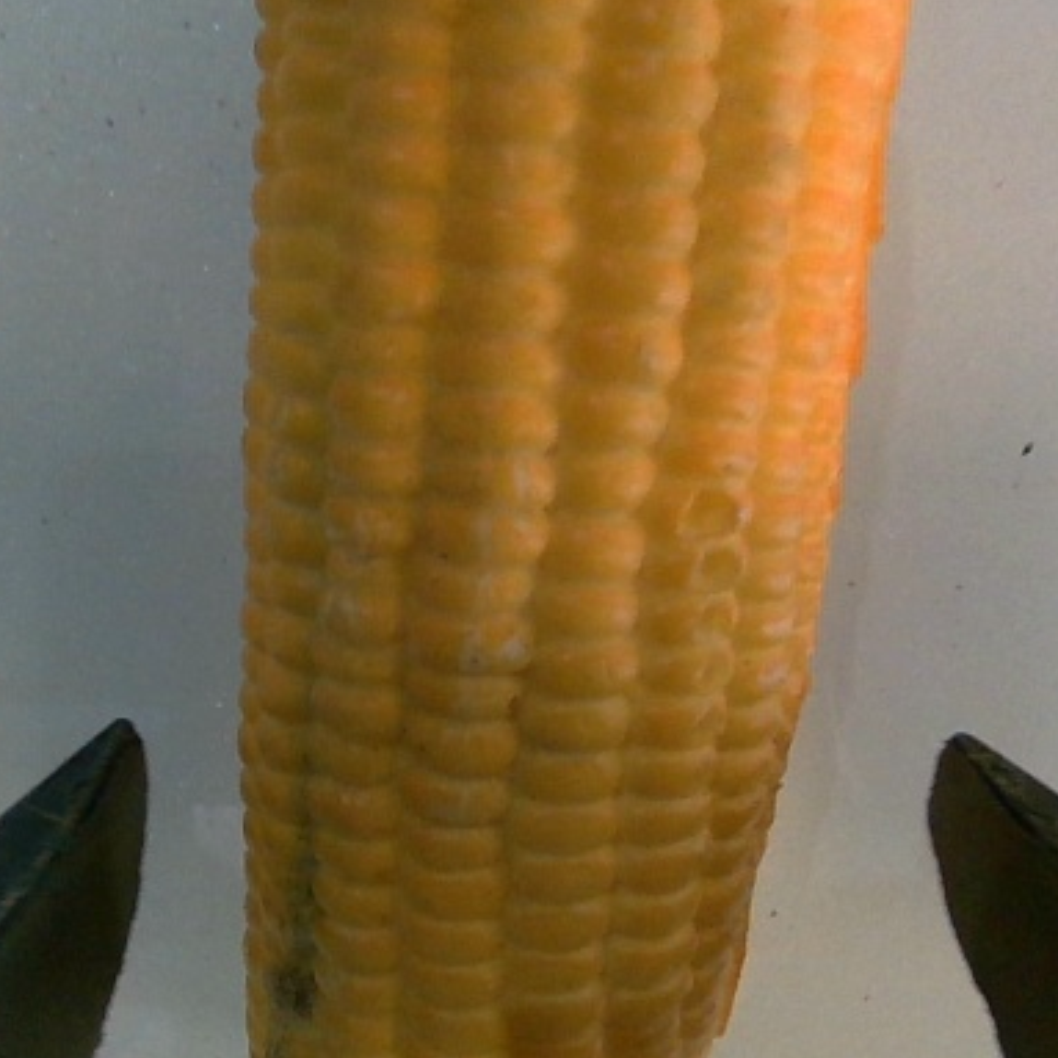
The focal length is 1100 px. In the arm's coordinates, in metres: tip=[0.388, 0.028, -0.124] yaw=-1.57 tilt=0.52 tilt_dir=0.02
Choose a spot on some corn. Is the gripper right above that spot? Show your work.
Corn: at (578, 81)
Going straight down, the gripper lands at: (534, 768)
Gap right in the image ≈ 0.000 m
Gap up in the image ≈ 0.049 m
Image right, in the arm's axes = (cos(yaw), sin(yaw)) = (cos(-1.57), sin(-1.57)) = (0.001, -1.000)
Image up, in the arm's axes = (-sin(yaw), cos(yaw)) = (1.000, 0.001)
Move = gap right * image right + gap up * image up = 0.000 * (0.001, -1.000) + 0.049 * (1.000, 0.001) = (0.049, 0.000) m
Target = tip + move = (0.388, 0.028) + (0.049, 0.000) = (0.437, 0.028) m
Length of the move = sqrt(0.049^2 + 0.000^2) = 0.049 m
Lined up (within 0.02 m)? 0.049 >= 0.02, so no
